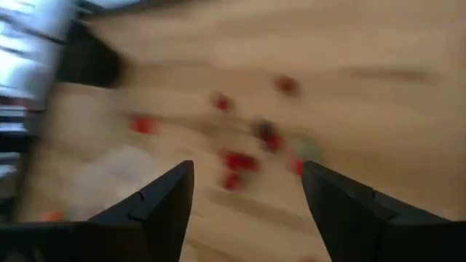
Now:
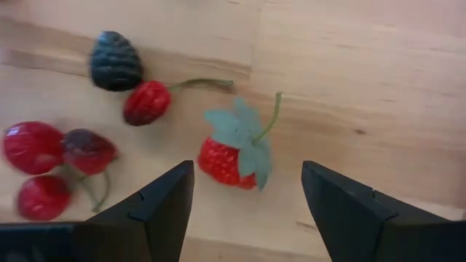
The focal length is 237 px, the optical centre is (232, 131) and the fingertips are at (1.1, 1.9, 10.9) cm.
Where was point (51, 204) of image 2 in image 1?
[236, 182]
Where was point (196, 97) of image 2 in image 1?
[296, 141]
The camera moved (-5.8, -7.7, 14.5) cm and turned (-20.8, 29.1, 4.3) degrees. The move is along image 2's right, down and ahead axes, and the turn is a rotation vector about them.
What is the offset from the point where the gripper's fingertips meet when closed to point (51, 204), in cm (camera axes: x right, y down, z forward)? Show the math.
In image 1: (236, 182)
Lens distortion: small
Without the rotation = (236, 182) rotated by (20.8, -29.1, -4.3) degrees = (106, 98)
Parallax in y = 98 - 204 = -106 px
Pixels from centre = 98 - 131 = -33 px
Depth = (focal length * move down - pixels from centre * move ahead) / parallax = (237 * (-7.7) - (-33) * 14.5) / (-106) = (-1824.9 - (-478.5)) / (-106) = -1346.4 / (-106) = 12.7 cm
Right of the camera ~ -9.9 cm
Down from the camera ~ 3.9 cm
Offset = (right, down, depth) - fingertips = (-9.9, 3.9, 12.7) - (1.1, 1.9, 10.9) = (-11.0, 2.0, 1.8) cm
Is that point where the fingertips would close? no
